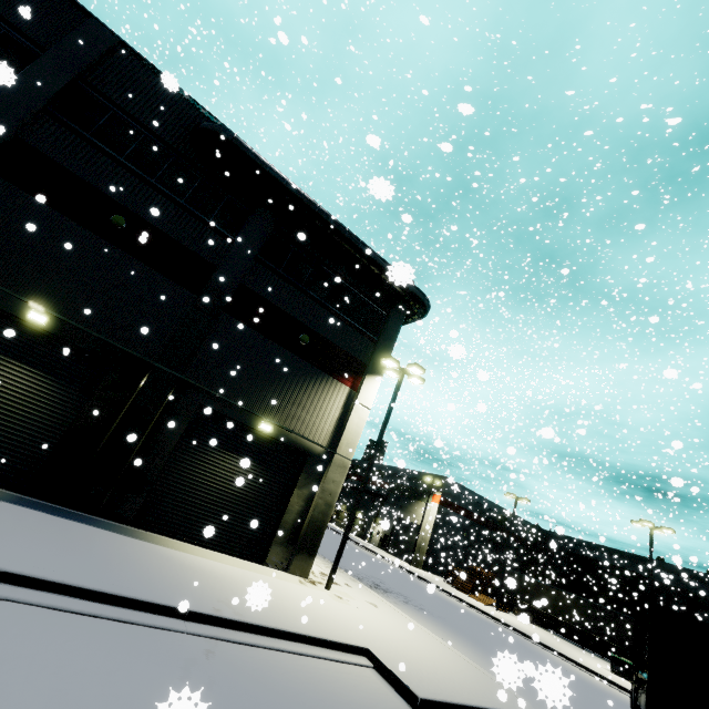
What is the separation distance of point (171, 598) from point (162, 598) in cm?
23

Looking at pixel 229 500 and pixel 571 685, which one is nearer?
pixel 229 500

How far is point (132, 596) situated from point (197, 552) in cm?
512

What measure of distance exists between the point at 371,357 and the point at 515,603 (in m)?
33.5

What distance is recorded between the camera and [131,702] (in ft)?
15.5

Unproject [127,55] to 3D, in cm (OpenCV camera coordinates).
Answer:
(-861, -1134, 1347)

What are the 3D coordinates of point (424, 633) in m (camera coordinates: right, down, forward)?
(2.67, 10.56, 13.44)

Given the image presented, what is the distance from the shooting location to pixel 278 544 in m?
14.0

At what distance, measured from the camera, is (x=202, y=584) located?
29.7 feet

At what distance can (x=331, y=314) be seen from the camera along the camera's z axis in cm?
1680

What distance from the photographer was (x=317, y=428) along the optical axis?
15.6 meters

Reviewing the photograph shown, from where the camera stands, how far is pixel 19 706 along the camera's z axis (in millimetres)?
4012

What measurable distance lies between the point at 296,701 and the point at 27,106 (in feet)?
58.3

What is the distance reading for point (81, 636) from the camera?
18.5ft

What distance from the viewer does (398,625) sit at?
1295 centimetres

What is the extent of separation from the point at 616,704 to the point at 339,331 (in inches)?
841

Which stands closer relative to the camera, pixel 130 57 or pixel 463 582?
pixel 130 57

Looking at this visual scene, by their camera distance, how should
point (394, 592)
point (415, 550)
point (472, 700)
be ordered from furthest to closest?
1. point (415, 550)
2. point (394, 592)
3. point (472, 700)

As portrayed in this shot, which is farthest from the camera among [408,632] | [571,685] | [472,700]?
[571,685]

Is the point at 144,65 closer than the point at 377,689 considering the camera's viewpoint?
No

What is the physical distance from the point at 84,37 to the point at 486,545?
5748cm

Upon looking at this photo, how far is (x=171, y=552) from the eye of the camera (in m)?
10.5

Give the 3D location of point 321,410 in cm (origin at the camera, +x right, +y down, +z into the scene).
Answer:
(-146, 249, 1580)
